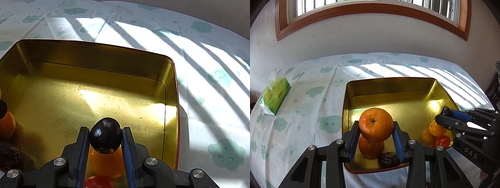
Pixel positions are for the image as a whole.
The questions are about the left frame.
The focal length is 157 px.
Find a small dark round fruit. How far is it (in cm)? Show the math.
Pixel: (106, 135)
Opposite edges: (96, 151), (116, 120)
Size in pixels = √((116 − 96)² + (151 − 120)²) = 37 px
True size ≈ 2.7 cm
Depth = focal length × true size / size in pixels = 157 × 2.7 / 37 = 11.5 cm
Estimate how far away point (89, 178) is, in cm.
12.8
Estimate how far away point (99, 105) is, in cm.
20.0
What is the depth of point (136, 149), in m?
0.090
